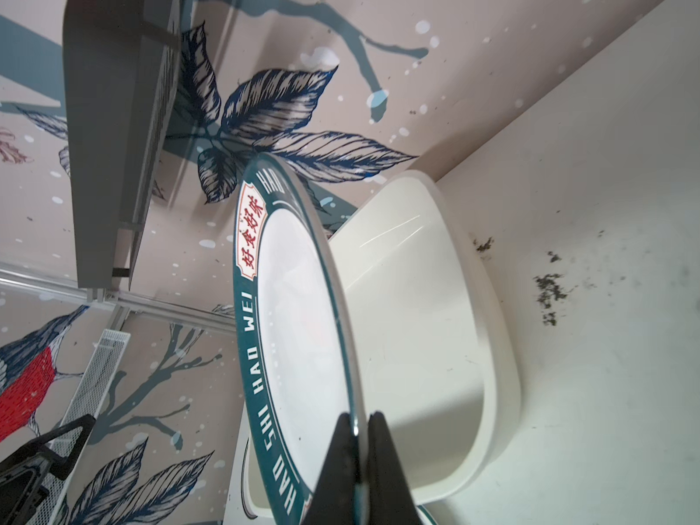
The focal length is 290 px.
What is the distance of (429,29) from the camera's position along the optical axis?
309mm

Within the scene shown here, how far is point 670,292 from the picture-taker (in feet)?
0.67

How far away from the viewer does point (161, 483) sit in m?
0.73

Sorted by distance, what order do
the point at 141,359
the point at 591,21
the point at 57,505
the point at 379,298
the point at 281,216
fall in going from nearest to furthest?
the point at 281,216 < the point at 591,21 < the point at 379,298 < the point at 57,505 < the point at 141,359

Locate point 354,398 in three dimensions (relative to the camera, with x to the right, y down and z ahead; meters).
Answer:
(0.001, 0.034, 0.080)

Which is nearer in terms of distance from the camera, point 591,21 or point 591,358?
point 591,358

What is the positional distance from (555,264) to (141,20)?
1.227 ft

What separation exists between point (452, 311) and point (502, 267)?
2.87 inches

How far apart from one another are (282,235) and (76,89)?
0.17 metres

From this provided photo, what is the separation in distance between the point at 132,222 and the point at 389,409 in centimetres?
36.8

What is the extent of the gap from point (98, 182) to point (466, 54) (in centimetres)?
39.0

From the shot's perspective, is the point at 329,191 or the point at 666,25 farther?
the point at 329,191

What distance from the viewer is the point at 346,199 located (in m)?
0.52

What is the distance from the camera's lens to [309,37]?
0.32 meters

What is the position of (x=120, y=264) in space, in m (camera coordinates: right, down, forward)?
(-0.344, 0.002, 0.457)

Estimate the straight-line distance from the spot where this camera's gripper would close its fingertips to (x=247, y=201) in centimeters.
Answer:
13.2

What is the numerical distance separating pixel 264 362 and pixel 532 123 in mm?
376

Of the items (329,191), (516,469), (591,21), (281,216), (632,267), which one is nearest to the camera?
(281,216)

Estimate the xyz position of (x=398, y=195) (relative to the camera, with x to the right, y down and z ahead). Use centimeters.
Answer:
(6.6, -8.4, 39.0)

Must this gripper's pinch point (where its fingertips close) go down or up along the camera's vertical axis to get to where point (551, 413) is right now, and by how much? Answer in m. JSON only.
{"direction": "down", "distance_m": 0.069}

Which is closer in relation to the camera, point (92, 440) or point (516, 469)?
point (516, 469)

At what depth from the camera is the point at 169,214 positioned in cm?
57.3

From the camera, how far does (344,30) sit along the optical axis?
316mm

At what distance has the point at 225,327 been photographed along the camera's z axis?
938 mm

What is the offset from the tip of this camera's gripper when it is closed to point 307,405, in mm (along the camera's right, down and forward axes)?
(-25, 23, 66)

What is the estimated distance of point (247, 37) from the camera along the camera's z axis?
1.072ft

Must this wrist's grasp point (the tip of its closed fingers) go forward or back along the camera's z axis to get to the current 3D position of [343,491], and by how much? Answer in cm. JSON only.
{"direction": "back", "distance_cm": 3.0}
